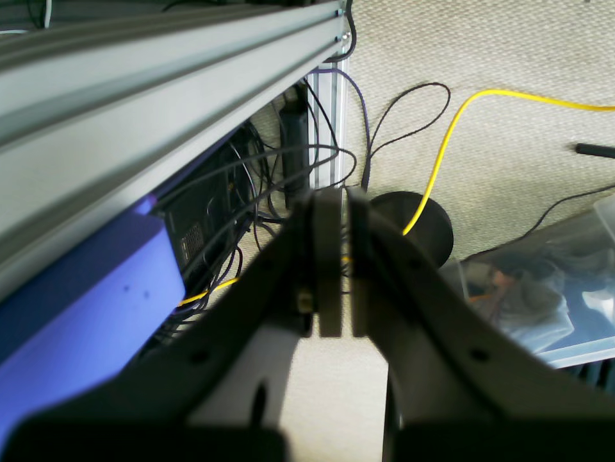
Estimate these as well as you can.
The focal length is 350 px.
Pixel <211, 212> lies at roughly 61.9 centimetres from the camera.
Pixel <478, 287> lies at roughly 64.6 centimetres from the camera.
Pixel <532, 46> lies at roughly 49.9 centimetres from the camera.
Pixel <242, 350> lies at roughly 6.3 centimetres from the camera.
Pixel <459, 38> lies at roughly 52.2 centimetres from the camera.
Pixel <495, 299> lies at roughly 59.7 centimetres from the camera.
